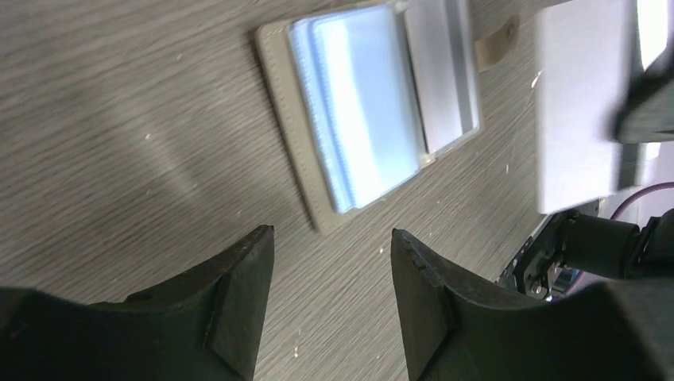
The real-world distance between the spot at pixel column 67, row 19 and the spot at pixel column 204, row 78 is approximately 4.5 centimeters.
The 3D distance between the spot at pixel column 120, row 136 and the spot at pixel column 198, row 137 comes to 2.8 centimeters.
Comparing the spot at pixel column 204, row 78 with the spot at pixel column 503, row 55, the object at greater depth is the spot at pixel column 503, row 55.
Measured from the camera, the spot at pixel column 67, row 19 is 11.0 centimeters away.
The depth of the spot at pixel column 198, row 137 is 14.0 centimeters.
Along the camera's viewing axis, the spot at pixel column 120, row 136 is 12.4 centimeters out.
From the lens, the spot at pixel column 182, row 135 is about 13.6 centimeters away.
